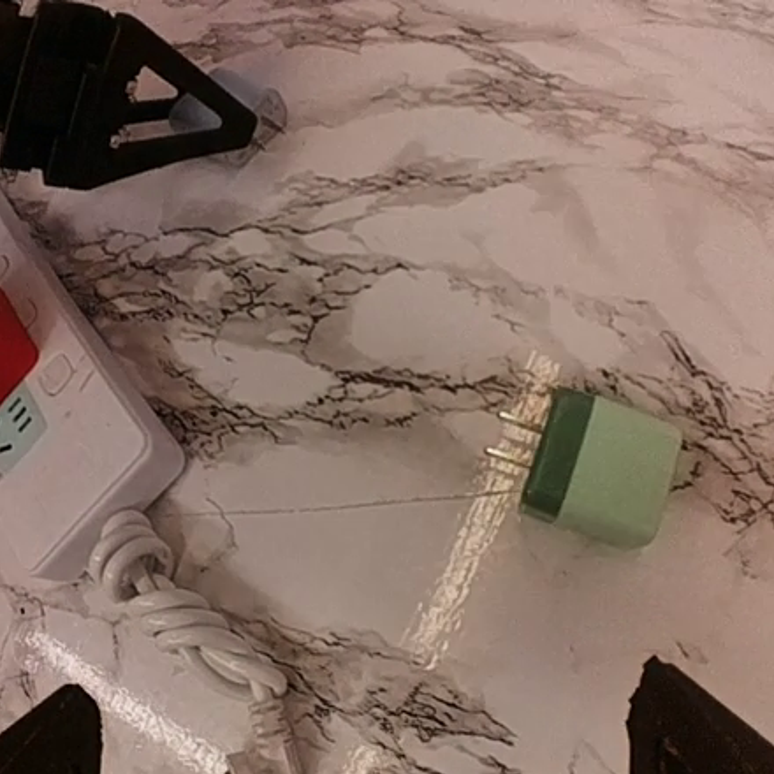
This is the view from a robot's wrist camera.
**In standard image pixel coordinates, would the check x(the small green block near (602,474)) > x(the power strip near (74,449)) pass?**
Yes

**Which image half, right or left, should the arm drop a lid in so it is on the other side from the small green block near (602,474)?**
Left

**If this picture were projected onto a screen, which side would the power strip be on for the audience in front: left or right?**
Left

